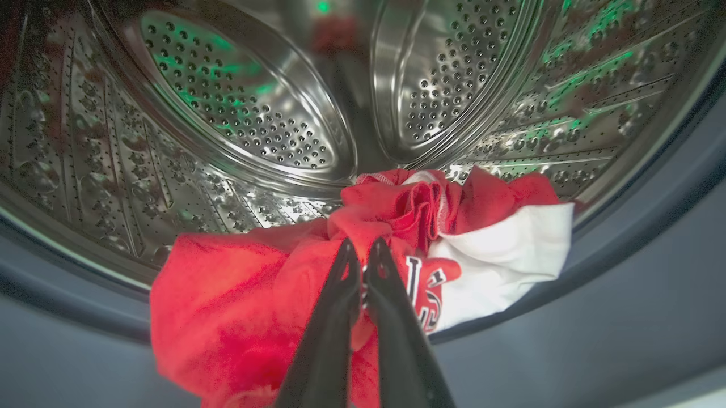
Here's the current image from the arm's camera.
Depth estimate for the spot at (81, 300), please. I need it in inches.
Approximately 5.4in.

